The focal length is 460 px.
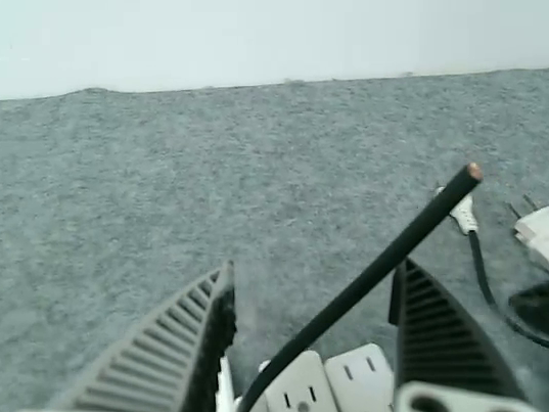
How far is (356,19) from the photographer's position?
409 mm

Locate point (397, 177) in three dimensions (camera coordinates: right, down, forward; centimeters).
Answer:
(9.1, -2.1, 34.1)

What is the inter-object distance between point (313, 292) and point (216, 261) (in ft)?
0.207

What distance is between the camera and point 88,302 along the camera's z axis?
10.47 inches

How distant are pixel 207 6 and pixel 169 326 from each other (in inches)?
13.45

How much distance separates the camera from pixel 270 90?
427mm

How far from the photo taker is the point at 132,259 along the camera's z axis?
288mm

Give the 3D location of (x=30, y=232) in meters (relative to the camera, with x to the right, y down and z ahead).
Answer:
(-0.157, 0.017, 0.303)

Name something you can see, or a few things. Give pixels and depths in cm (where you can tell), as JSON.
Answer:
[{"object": "black cord stub", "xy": [369, 274]}, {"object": "sockets", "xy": [337, 392], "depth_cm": 20.9}]

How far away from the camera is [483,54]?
1.496ft

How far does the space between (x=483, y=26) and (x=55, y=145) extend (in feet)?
1.305

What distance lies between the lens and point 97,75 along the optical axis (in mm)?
409

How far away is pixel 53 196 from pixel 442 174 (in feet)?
0.919

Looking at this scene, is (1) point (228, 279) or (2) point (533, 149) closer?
(1) point (228, 279)

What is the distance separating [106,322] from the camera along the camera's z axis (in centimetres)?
25.7

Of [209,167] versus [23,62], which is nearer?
[209,167]

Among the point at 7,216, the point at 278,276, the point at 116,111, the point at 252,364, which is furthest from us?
the point at 116,111

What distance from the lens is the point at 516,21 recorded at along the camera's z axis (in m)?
0.436
